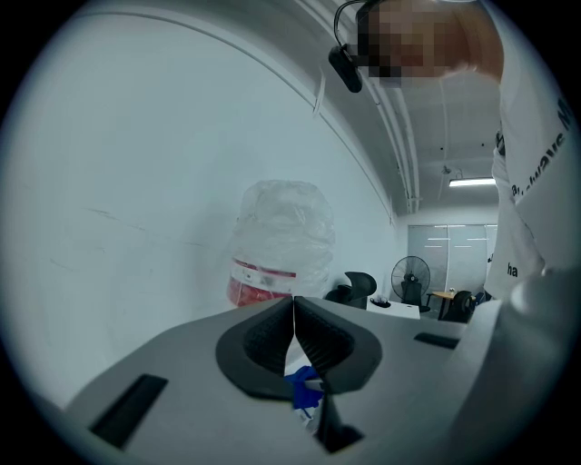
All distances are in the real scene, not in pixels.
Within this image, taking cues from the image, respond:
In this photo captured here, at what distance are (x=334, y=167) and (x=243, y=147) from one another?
63.3cm

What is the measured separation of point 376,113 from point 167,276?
2522mm

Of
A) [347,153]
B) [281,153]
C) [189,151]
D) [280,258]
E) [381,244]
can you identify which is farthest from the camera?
[381,244]

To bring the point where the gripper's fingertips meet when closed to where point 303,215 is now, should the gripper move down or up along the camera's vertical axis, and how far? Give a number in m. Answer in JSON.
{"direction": "up", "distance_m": 0.080}

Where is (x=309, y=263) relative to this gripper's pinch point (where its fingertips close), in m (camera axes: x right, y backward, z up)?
(0.025, -0.147, -0.012)

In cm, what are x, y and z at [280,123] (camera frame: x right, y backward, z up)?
(-5.0, -53.7, 49.6)

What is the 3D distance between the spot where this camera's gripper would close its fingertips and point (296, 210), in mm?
162

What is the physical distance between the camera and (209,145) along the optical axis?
1.137 ft

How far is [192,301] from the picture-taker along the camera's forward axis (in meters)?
0.306

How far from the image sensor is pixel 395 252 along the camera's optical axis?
2936 millimetres

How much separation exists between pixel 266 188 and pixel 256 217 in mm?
58

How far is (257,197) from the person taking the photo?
0.250 m

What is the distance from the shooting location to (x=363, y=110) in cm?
131.2

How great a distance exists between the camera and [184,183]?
308 millimetres

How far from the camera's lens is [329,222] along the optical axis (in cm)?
29.6

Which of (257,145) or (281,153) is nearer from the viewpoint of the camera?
(257,145)

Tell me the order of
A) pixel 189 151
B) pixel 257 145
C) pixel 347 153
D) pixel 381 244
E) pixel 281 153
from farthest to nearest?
1. pixel 381 244
2. pixel 347 153
3. pixel 281 153
4. pixel 257 145
5. pixel 189 151

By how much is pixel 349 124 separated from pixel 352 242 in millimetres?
1182

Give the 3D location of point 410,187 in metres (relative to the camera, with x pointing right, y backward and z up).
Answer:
(2.232, -2.031, 0.801)

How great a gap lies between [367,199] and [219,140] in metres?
1.390

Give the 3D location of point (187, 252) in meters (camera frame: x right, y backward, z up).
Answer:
(-0.278, -0.311, -0.061)

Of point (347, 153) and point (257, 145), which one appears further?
point (347, 153)

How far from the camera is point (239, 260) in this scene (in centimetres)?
26.1

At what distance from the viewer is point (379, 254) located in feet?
5.550

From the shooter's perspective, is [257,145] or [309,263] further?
[257,145]

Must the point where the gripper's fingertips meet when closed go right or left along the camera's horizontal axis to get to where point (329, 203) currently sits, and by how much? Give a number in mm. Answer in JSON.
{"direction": "right", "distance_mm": 217}

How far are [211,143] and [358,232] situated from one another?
114.4 cm
